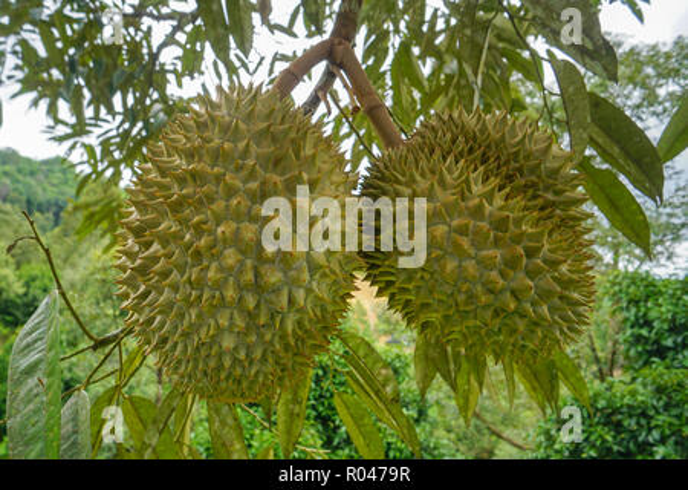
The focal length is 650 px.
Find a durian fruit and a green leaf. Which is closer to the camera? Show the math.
Durian fruit: pixel (222, 250), depth ~ 52.2 cm
Green leaf: pixel (35, 386), depth ~ 42.7 cm
Comparison: 42.7 < 52.2
Closer: green leaf
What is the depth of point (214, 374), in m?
0.538
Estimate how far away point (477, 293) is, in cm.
54.1
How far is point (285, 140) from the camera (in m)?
0.556
